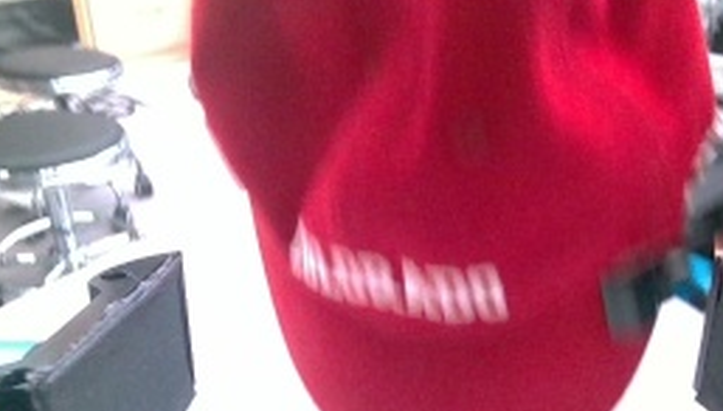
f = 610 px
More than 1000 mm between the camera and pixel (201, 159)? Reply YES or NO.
YES
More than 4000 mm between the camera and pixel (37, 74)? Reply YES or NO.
NO
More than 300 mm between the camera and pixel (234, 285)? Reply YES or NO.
YES
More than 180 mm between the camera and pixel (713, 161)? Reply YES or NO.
YES
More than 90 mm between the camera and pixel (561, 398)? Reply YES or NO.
YES
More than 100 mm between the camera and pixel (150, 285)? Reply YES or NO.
NO
